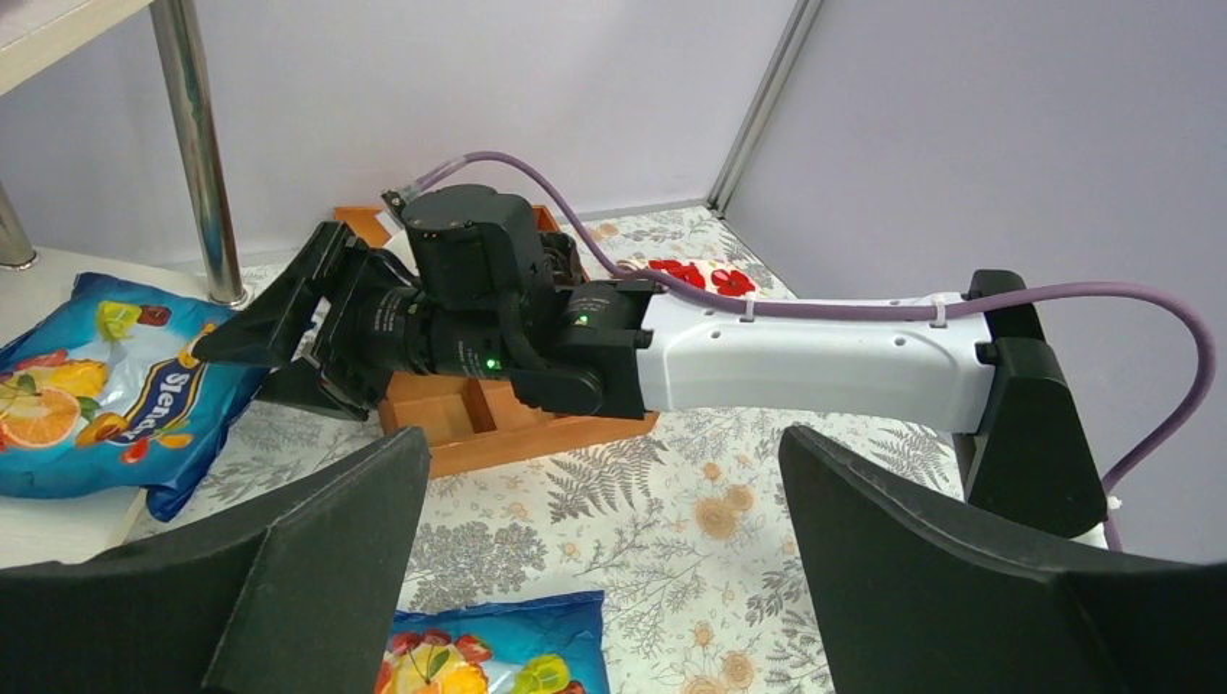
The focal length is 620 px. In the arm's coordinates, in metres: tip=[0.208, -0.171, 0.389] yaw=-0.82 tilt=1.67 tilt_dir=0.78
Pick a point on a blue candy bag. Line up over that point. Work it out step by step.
Blue candy bag: at (120, 411)
Going straight down, the gripper lands: below the image
Error right in the image ≈ -0.258 m
Error up in the image ≈ 0.169 m
Image right, in the arm's axes = (cos(yaw), sin(yaw)) = (cos(-0.82), sin(-0.82)) = (0.682, -0.731)
Image up, in the arm's axes = (-sin(yaw), cos(yaw)) = (0.731, 0.682)
Move = error right × image right + error up × image up = -0.258 × (0.682, -0.731) + 0.169 × (0.731, 0.682) = (-0.052, 0.304) m
New position = tip + move = (0.208, -0.171) + (-0.052, 0.304) = (0.156, 0.133) m
Distance to move = √((-0.052)² + 0.304²) = 0.308 m
Lined up before the move (within 0.02 m)? 0.308 ≥ 0.02, so no
